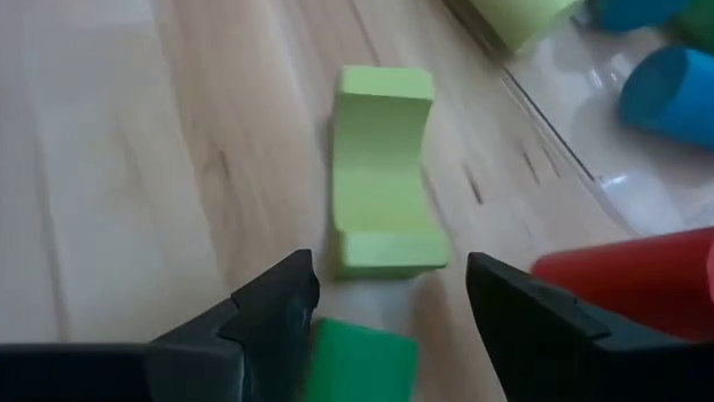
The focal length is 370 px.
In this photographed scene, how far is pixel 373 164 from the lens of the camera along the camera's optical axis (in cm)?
13.3

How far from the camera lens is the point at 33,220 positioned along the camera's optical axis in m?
0.116

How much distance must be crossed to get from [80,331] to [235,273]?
0.046m

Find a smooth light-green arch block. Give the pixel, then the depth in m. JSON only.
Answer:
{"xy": [379, 201], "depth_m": 0.130}

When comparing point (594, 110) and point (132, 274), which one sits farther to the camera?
point (594, 110)

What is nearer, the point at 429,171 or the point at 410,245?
the point at 410,245

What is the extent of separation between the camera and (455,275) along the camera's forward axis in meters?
0.131

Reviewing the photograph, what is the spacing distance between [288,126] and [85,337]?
92 mm

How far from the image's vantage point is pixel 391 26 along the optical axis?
0.158 m

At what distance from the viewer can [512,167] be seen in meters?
0.146

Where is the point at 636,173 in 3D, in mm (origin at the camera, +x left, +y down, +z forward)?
(-118, -12, 154)

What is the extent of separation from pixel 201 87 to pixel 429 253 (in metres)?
0.102

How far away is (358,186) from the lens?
131 mm

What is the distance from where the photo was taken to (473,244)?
0.443 feet

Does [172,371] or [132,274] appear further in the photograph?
[132,274]

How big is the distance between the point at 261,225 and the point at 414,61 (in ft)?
0.300

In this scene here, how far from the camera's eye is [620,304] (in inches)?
3.66

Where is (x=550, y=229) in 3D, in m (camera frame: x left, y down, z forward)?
(-0.074, 0.011, 0.141)
